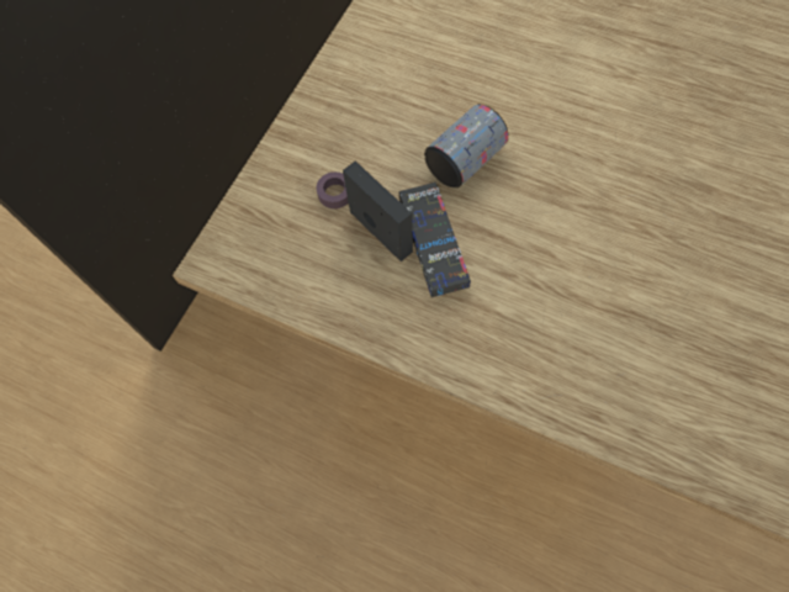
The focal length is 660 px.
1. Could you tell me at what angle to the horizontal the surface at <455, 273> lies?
0 deg
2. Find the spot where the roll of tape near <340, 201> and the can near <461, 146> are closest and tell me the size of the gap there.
0.113m
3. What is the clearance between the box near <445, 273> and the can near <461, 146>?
0.014m
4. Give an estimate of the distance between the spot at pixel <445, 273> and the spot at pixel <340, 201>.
0.192m
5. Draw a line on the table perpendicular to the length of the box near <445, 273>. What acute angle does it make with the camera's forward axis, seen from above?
75 deg
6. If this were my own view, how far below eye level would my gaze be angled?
65 deg
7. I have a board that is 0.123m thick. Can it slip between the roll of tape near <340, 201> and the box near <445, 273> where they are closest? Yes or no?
no
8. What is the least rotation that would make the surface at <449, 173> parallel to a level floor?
89 deg
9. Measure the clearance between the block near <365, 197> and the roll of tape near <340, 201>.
0.013m
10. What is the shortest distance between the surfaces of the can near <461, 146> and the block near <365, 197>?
0.106m
